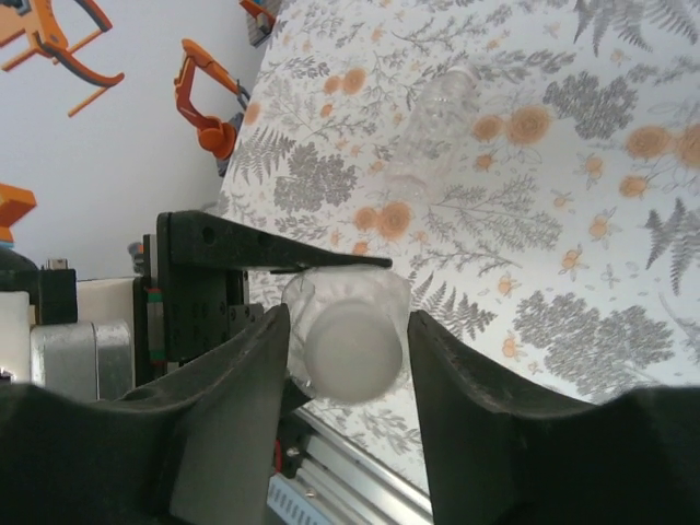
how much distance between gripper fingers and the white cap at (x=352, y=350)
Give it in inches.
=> I estimate 0.6 inches.
